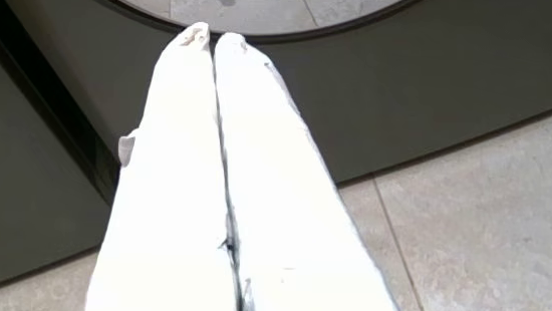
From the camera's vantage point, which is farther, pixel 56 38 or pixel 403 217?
pixel 403 217

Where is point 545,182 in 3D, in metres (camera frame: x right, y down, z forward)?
(0.321, 0.029, 0.881)

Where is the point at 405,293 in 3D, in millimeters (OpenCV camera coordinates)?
(147, 161, 837)

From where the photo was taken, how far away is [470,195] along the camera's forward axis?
89.3 cm

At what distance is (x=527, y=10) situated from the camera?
0.77m

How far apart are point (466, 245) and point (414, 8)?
0.30m

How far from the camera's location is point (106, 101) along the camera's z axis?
28.72 inches

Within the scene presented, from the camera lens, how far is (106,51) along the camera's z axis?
0.67 metres

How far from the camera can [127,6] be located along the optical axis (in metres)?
0.63

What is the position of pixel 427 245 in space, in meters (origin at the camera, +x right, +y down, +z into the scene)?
(0.177, 0.107, 0.864)

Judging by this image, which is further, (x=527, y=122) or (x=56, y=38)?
(x=527, y=122)

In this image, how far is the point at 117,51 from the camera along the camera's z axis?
672 millimetres

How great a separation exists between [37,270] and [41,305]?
0.194 feet

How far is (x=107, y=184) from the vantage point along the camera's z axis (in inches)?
35.90

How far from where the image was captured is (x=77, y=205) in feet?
2.88

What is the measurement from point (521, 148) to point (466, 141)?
0.07 meters

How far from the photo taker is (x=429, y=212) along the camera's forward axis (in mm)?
889

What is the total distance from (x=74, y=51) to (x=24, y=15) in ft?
0.21

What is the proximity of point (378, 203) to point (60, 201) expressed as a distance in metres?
0.42
